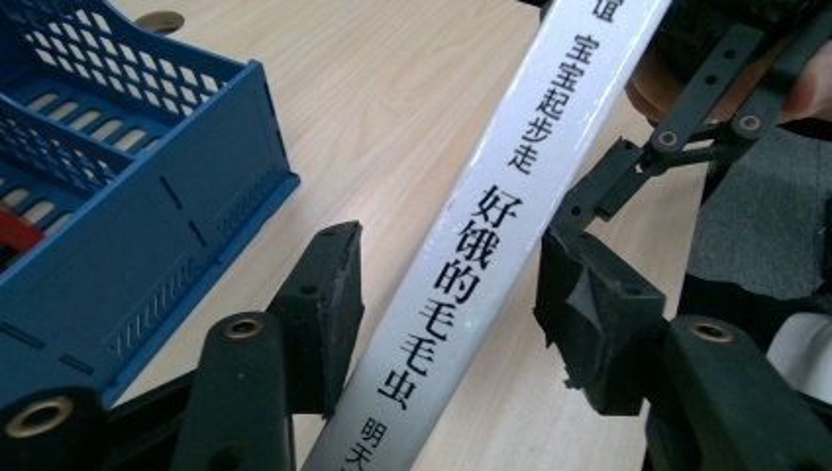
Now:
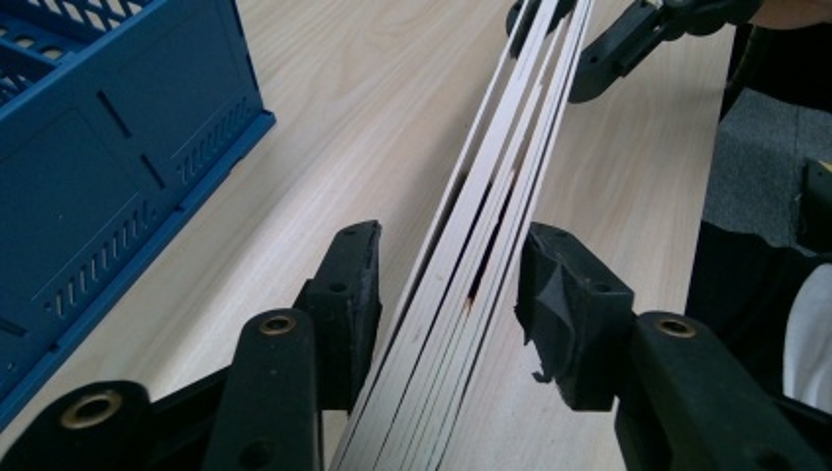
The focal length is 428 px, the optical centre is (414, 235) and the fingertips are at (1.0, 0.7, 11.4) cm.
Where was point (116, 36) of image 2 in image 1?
[178, 132]
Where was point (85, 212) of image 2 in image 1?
[144, 271]
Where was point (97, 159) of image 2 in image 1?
[155, 229]
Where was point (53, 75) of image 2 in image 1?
[130, 169]
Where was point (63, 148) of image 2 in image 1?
[132, 223]
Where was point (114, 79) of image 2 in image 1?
[173, 165]
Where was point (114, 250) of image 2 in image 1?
[163, 300]
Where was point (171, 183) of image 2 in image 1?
[211, 241]
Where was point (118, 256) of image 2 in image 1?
[167, 304]
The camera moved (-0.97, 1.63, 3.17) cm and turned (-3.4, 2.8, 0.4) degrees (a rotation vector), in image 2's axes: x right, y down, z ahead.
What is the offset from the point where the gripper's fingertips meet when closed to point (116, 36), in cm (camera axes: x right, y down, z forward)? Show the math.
In image 1: (178, 132)
Lens distortion: small
With the camera's turn undone = (178, 132) rotated by (3.4, -2.8, -0.4) degrees = (145, 103)
Shift in y = 103 - 36 = 67 px
Pixels from centre = 103 - 235 = -132 px
Depth = (focal length · move down - pixels from centre · move ahead) / shift = (428 · 1.63 - (-132) · 3.17) / 67 = (697.64 - (-418.44)) / 67 = 1116.08 / 67 = 16.7 cm
Right of the camera ≈ -11.8 cm
Down from the camera ≈ -7.9 cm
From the fingertips = (right, down, depth) - fingertips = (-11.8, -7.9, 16.7) - (1.0, 0.7, 11.4) = (-12.8, -8.6, 5.3) cm
Would closing now pinch that exact spot? no
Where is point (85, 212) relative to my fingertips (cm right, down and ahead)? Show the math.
In image 1: (144, 271)
Lens distortion: small
With the camera's turn undone = (144, 271) rotated by (3.4, -2.8, -0.4) degrees = (115, 248)
Shift in y = 248 - 212 = 36 px
Pixels from centre = 248 - 235 = 13 px
Depth = (focal length · move down - pixels from centre · move ahead) / shift = (428 · 1.63 - 13 · 3.17) / 36 = (697.64 - 41.21) / 36 = 656.43 / 36 = 18.2 cm
Right of the camera ≈ -14.2 cm
Down from the camera ≈ -1.0 cm
From the fingertips = (right, down, depth) - fingertips = (-14.2, -1.0, 18.2) - (1.0, 0.7, 11.4) = (-15.2, -1.7, 6.8) cm
Would closing now pinch that exact spot? no
